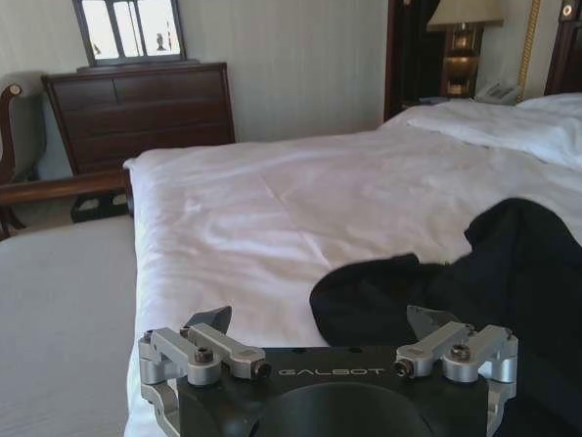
Work out how far the point at (83, 410) is from the camera's viewpoint.
[A] 409mm
[B] 918mm
[C] 613mm
[D] 273mm
[C] 613mm
Range to the point at (417, 300)?
[A] 488mm
[B] 750mm
[A] 488mm
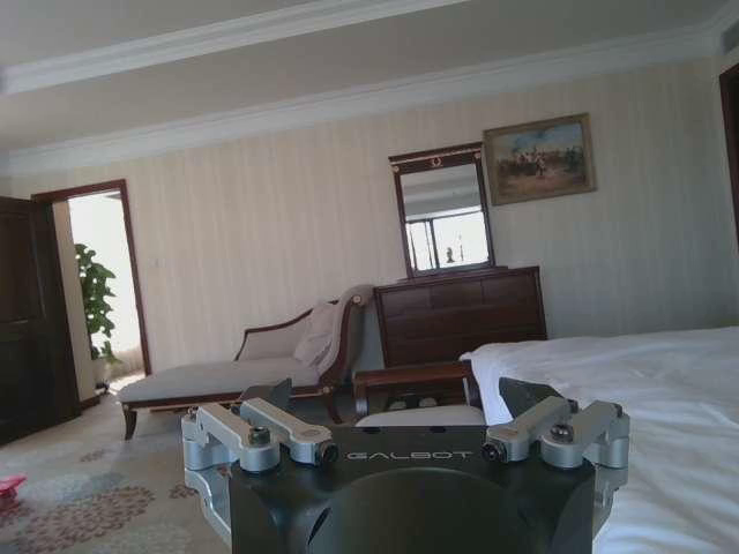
Work out how far the point at (507, 351) is from the camera's viewpoint.
[A] 8466mm
[B] 4864mm
[C] 1606mm
[D] 2795mm
[C] 1606mm
Range to the point at (559, 204)?
[A] 1862mm
[B] 3521mm
[B] 3521mm
